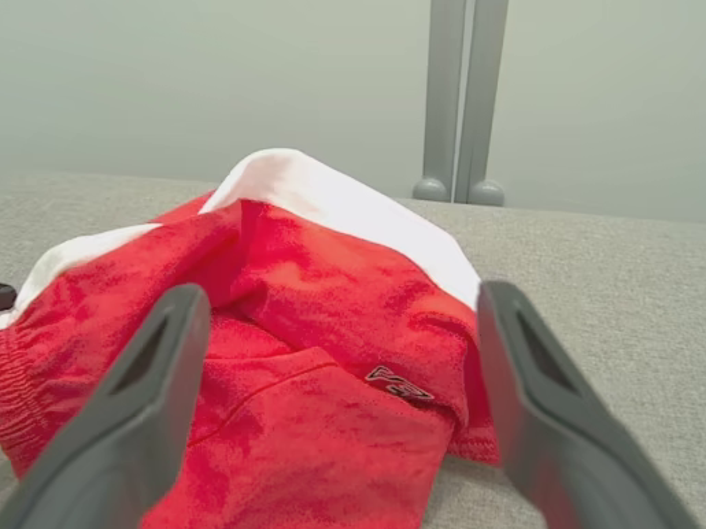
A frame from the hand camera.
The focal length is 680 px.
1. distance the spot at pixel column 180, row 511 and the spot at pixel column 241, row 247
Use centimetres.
9.7
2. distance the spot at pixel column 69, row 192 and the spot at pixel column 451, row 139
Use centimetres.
43.7
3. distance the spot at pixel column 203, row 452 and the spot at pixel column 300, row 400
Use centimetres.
3.7
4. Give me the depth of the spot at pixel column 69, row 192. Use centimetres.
51.6
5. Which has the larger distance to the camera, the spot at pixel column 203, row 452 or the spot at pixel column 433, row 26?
spot at pixel column 433, row 26
